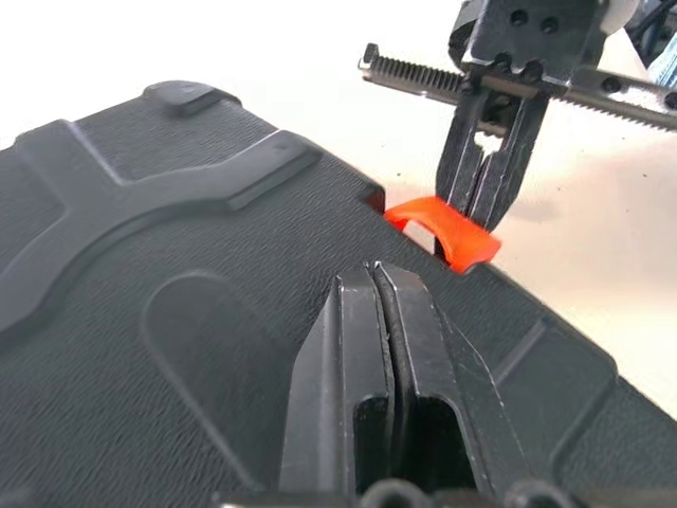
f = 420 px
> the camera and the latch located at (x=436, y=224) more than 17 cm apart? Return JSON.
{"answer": false}
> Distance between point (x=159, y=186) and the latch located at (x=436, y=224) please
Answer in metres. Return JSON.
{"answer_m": 0.087}
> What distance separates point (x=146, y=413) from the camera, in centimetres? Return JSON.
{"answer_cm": 8.8}
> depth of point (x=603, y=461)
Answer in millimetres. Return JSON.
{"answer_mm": 95}
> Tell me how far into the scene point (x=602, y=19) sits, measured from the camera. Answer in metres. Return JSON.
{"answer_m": 0.125}
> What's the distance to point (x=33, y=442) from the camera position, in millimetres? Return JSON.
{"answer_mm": 86}
